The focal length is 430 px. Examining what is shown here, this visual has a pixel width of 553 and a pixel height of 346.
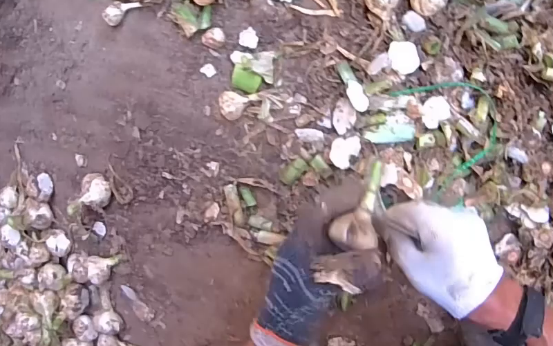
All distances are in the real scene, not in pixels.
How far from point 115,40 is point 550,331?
26.14 inches

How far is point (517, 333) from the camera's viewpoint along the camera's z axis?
313 millimetres

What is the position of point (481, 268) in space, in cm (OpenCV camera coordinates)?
(17.7, 8.7, 33.5)

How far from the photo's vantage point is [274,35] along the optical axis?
0.526m

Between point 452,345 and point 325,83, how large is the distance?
1.361 feet

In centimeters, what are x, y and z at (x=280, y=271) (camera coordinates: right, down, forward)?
(0.3, 8.9, 37.9)

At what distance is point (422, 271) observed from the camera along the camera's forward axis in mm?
352

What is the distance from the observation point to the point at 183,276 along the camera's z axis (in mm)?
648

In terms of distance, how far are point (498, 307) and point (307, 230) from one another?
191mm

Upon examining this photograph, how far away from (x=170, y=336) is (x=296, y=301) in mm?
442

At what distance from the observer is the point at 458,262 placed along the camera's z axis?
1.075 feet

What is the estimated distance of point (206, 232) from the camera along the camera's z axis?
0.614 metres

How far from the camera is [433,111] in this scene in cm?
47.1

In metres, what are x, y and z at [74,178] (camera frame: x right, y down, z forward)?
(-0.343, 0.015, 0.665)

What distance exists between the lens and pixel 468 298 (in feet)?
1.096

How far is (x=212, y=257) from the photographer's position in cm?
62.9

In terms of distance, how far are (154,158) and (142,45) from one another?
16.7 cm
